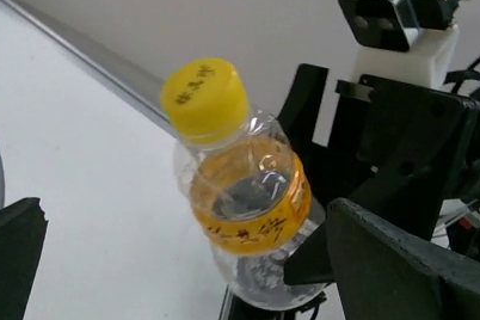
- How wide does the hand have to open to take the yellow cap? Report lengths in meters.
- Around 0.032 m.
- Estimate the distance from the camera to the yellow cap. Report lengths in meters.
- Around 0.180 m.
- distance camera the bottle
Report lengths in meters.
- Around 0.197 m.
